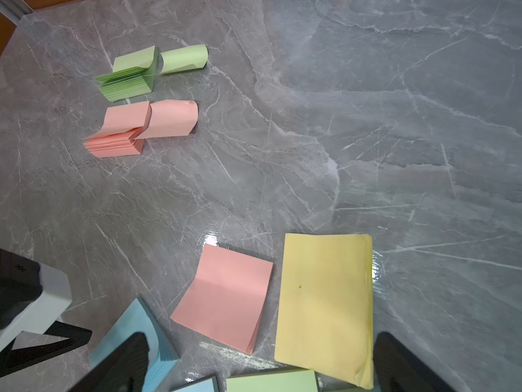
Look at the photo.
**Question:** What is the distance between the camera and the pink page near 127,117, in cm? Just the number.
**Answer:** 34.4

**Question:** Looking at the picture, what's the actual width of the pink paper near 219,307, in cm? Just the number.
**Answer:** 7.6

